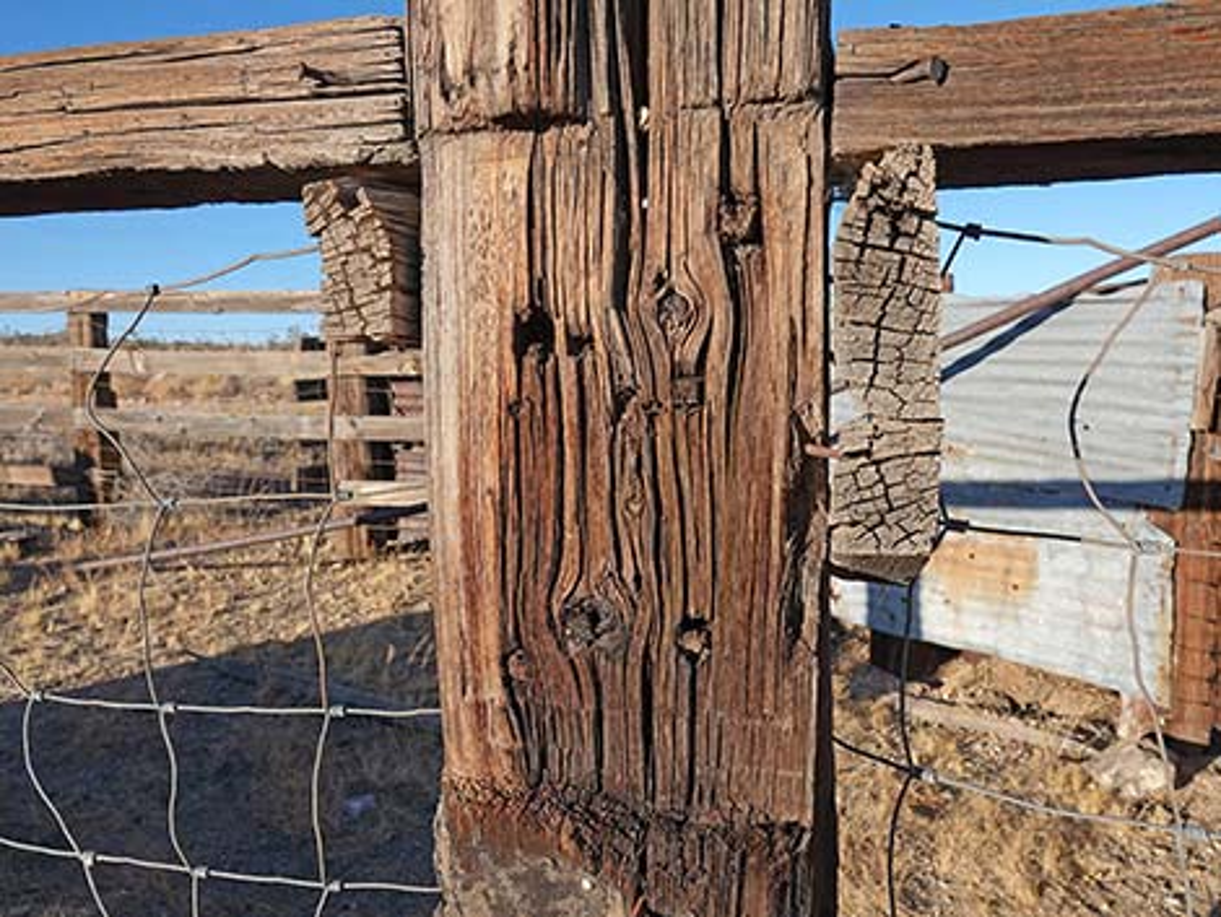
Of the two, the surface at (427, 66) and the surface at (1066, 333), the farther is the surface at (1066, 333).
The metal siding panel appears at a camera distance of 3.609 m.
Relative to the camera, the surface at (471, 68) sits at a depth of 1.081 m.
